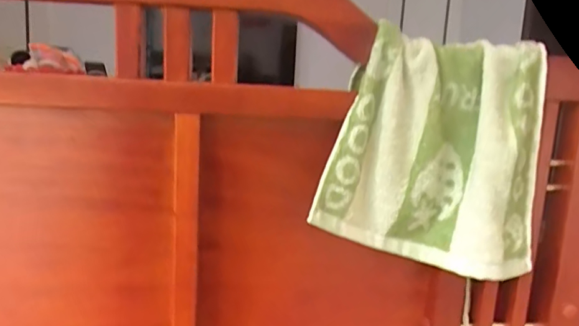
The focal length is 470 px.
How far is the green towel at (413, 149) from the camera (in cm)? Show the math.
Endpoints: (483, 40), (450, 272)
True size ≈ 26.4 cm
Apparent size = √((483 − 450)² + (272 − 40)²) = 234 px
Depth = focal length × true size ÷ apparent size = 470 × 26.4 ÷ 234 = 53.0 cm
